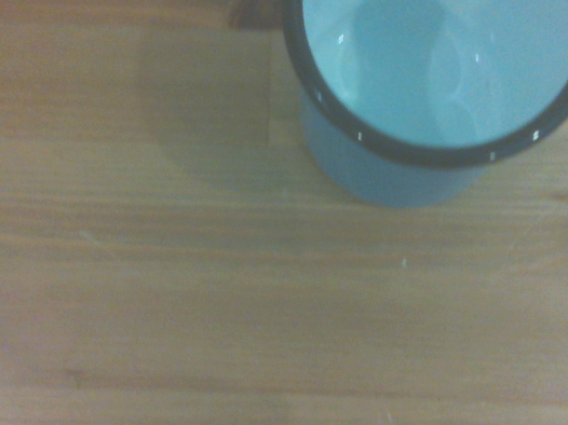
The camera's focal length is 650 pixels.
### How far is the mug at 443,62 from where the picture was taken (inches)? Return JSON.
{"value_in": 10}

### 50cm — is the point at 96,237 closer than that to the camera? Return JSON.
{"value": true}

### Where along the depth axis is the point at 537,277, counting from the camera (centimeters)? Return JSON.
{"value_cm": 25}

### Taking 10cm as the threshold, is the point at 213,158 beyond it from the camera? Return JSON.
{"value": true}

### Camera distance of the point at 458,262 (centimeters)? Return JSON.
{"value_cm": 25}

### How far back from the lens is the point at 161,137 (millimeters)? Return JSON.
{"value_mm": 260}

